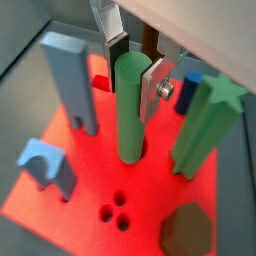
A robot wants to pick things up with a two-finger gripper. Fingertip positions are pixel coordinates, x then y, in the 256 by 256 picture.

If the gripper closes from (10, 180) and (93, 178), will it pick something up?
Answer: Yes

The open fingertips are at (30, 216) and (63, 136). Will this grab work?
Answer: Yes

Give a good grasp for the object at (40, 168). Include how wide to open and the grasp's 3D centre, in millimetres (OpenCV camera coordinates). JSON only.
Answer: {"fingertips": [[21, 177], [84, 170]], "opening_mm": 68, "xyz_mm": [-79, 38, 171]}

